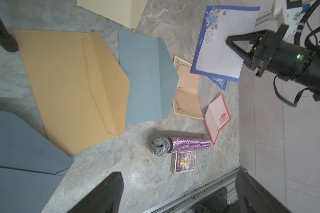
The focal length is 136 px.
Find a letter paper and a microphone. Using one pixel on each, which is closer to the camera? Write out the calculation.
Letter paper: pixel (220, 51), depth ~ 31.4 cm
Microphone: pixel (180, 145), depth ~ 38.6 cm
Compare the depths: 31.4 < 38.6
Answer: letter paper
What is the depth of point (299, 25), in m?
0.27
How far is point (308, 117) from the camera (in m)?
0.55
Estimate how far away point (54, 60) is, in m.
0.25
